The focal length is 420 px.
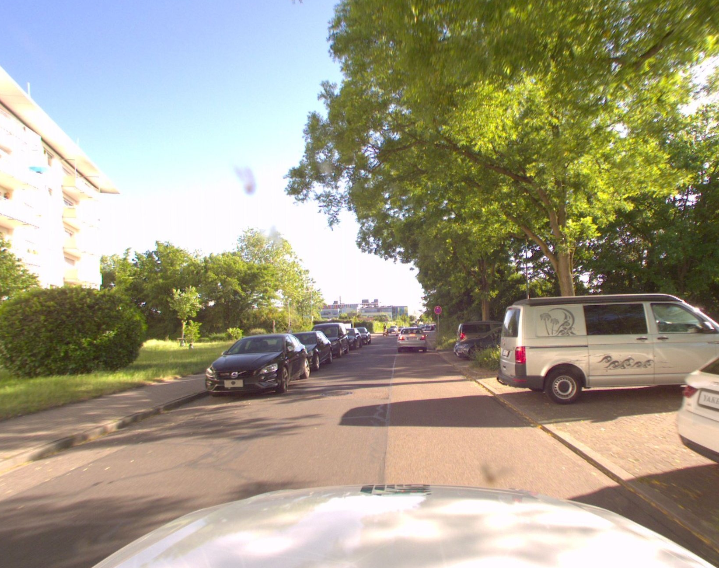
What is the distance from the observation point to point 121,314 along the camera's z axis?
13948 millimetres

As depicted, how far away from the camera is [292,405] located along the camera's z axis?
28.0ft

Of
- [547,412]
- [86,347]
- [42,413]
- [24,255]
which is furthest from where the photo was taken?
[24,255]

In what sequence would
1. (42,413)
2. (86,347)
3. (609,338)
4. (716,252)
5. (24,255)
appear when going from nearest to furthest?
(609,338), (42,413), (86,347), (716,252), (24,255)

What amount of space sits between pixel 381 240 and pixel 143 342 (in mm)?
16100

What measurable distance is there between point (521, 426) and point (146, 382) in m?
10.2

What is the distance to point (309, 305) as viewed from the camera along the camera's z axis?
2851 inches

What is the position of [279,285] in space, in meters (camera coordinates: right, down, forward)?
(-10.26, 0.40, 56.62)

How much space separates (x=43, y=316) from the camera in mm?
12443

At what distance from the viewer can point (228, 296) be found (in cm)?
4996

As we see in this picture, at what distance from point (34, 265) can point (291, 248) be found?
34375mm

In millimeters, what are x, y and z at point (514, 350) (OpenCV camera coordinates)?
(3046, 1271, 7953)

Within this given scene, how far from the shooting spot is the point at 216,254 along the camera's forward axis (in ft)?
175

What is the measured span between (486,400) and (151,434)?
19.7 feet

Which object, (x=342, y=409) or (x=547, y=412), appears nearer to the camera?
(x=547, y=412)

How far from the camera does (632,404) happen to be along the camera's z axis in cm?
711

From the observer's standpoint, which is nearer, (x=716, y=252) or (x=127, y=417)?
(x=127, y=417)

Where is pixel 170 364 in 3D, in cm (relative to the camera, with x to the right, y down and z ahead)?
(-697, 300, 1619)

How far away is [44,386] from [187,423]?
5072 millimetres

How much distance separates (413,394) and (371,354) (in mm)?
13323

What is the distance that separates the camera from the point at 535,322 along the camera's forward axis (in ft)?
25.9

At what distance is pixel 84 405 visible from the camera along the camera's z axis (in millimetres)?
9004

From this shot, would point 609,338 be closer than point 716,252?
Yes
